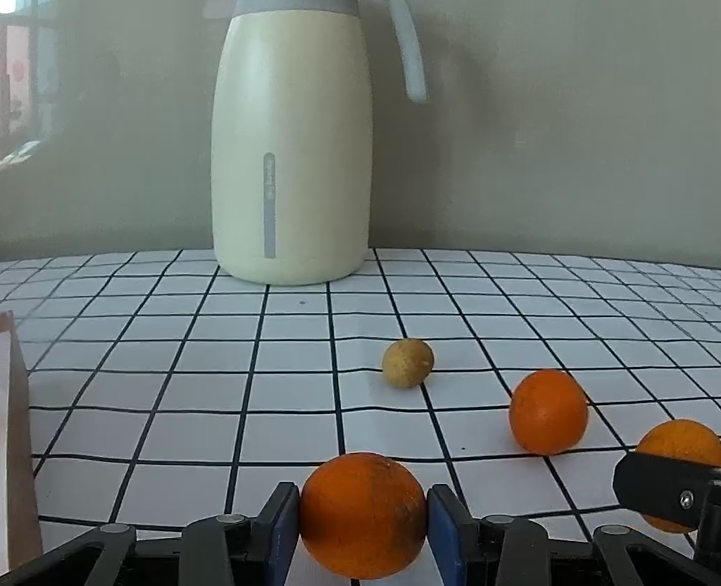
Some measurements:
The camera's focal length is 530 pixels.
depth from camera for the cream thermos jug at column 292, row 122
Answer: 14.4 inches
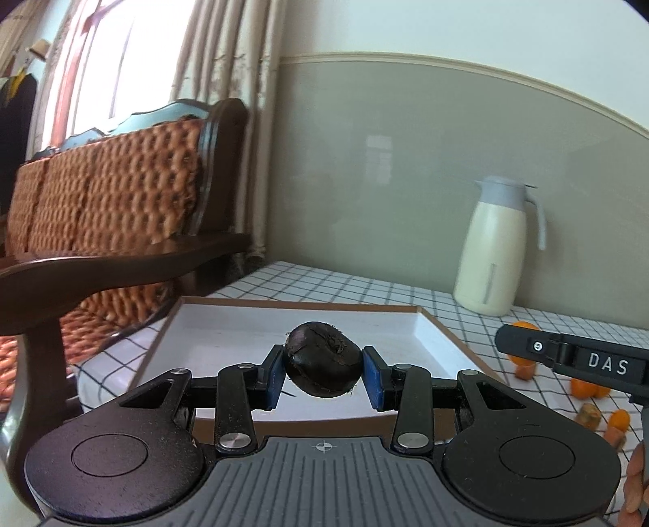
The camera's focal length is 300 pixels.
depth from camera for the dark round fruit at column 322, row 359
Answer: 5.0 inches
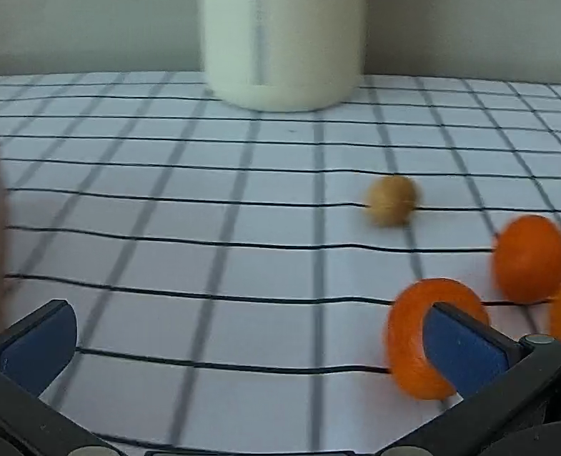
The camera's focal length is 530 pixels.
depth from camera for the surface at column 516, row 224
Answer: 8.6 inches
